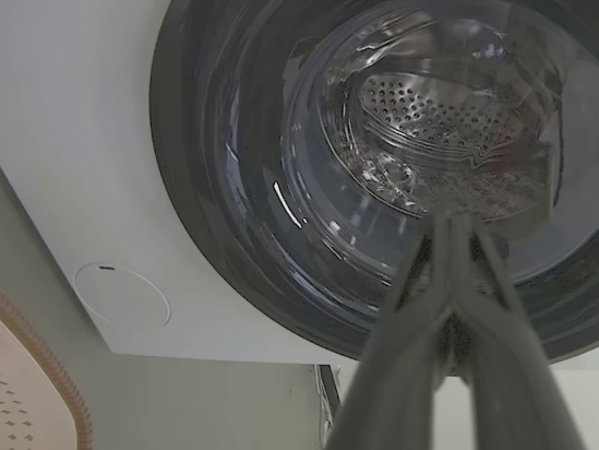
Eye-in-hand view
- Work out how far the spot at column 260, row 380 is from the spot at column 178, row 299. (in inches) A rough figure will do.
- Close to 23 inches.
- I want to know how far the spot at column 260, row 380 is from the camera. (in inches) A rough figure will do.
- That's 47 inches.
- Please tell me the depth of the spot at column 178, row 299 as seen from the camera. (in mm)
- Approximately 661 millimetres.
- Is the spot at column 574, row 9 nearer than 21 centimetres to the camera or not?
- Nope
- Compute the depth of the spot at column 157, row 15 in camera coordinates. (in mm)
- The spot at column 157, row 15 sits about 439 millimetres away.
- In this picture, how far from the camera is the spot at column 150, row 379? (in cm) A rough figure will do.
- 86 centimetres from the camera.
